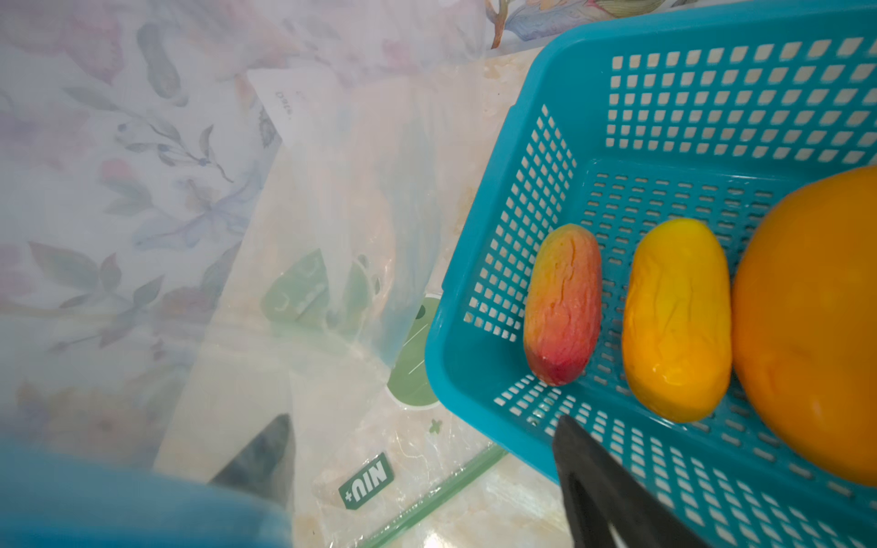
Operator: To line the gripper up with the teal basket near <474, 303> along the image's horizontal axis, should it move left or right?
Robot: Right
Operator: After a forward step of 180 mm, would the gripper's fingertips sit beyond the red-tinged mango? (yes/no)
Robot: Yes
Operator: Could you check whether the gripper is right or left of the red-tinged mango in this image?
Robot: Left
